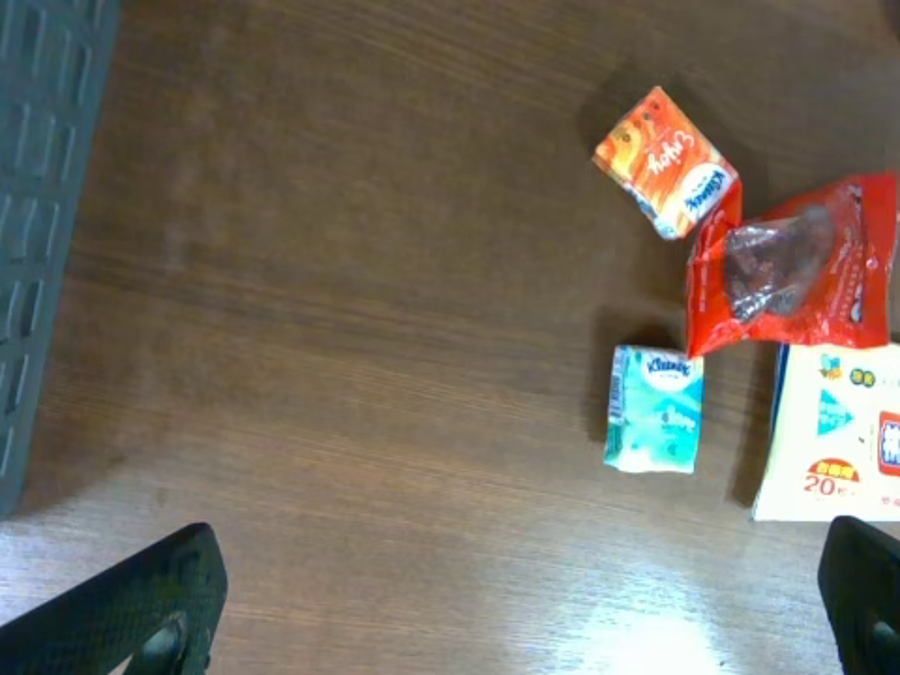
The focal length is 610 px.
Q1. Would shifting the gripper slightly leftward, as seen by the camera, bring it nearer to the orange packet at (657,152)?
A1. no

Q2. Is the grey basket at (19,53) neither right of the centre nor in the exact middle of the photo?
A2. yes

